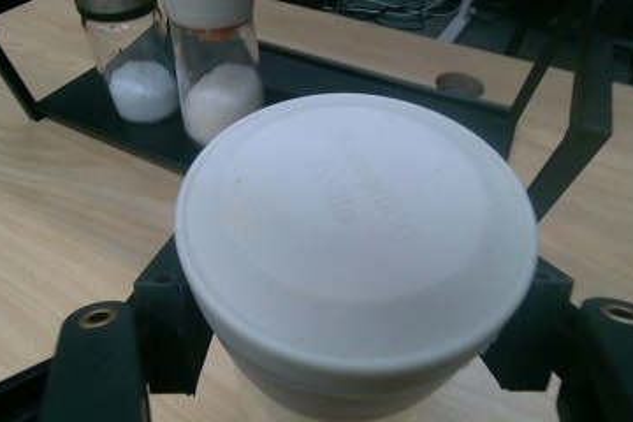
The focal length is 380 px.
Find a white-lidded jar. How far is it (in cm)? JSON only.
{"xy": [356, 238], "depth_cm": 6.3}
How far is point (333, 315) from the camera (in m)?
0.06
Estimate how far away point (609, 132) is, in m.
0.13
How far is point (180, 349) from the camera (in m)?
0.07
